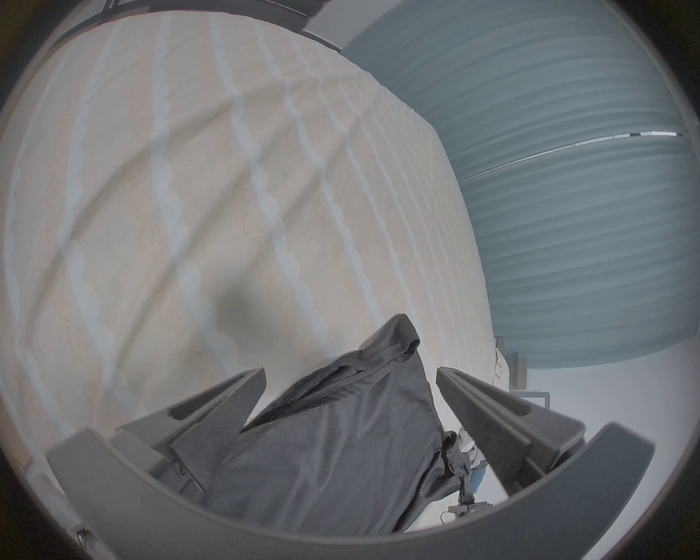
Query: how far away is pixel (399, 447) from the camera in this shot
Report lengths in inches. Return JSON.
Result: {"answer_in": 8.6}
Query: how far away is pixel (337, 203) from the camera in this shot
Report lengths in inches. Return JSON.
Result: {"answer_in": 8.0}
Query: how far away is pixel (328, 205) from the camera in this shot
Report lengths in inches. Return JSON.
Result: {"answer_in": 7.6}
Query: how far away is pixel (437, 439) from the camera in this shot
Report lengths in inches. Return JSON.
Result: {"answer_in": 12.0}
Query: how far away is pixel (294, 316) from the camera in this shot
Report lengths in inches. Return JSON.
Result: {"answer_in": 5.9}
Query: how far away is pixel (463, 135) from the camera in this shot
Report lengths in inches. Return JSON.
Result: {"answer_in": 37.2}
